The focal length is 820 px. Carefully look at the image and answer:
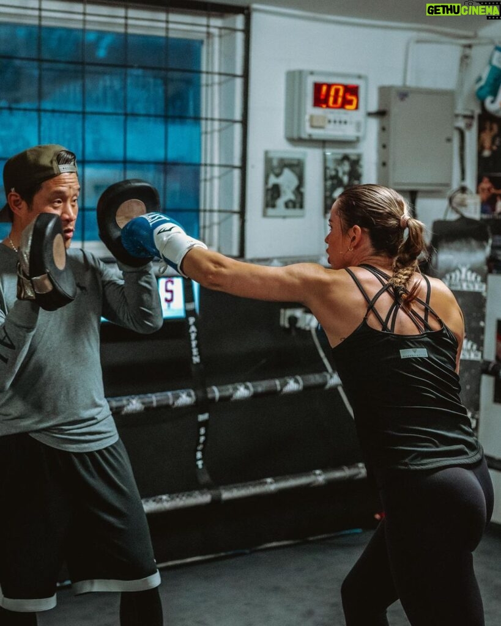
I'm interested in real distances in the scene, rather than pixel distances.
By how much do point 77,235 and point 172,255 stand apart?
1.52m

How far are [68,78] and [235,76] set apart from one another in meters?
0.70

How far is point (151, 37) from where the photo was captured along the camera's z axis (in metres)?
3.37

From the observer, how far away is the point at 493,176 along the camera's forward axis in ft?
13.1

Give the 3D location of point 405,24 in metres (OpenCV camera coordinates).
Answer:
(0.72, -1.34, 3.79)

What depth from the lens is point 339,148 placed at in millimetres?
3717

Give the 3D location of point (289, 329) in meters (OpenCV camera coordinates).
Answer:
(0.16, 0.07, 3.43)

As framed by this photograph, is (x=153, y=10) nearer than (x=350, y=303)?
No

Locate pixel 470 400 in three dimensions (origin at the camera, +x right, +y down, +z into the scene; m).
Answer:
(0.96, 0.38, 3.56)

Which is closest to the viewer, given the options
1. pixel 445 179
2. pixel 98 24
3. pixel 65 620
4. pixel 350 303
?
pixel 350 303

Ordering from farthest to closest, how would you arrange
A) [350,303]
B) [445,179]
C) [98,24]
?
[445,179] > [98,24] > [350,303]

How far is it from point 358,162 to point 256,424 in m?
1.30

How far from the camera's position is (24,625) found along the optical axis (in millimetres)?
1963

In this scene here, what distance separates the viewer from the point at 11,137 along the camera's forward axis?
3.15m

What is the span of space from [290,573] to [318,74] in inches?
81.8

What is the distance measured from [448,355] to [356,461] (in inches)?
73.6

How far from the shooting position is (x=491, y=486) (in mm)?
1874

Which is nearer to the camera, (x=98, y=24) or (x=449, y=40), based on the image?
(x=98, y=24)

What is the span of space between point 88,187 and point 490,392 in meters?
1.98

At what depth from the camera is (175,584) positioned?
307 cm

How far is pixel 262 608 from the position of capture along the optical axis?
9.46ft

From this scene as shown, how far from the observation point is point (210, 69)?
3514 millimetres

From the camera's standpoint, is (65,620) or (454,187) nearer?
(65,620)
